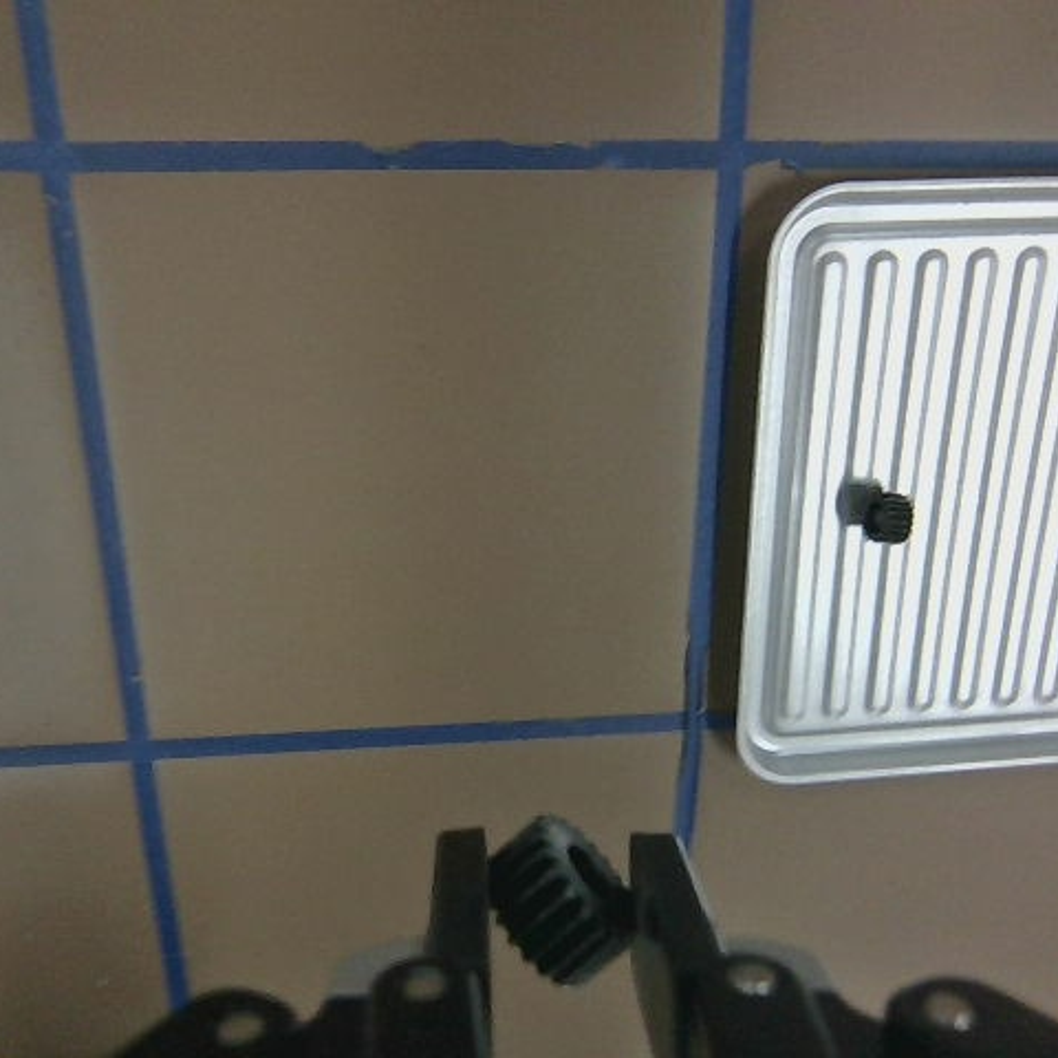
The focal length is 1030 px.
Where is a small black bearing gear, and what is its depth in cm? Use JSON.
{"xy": [556, 900], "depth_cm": 14.6}
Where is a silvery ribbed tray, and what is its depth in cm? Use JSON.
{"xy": [1008, 730], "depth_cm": 47.7}
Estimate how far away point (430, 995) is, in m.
0.11
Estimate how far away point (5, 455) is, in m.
0.39
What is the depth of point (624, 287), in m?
0.39
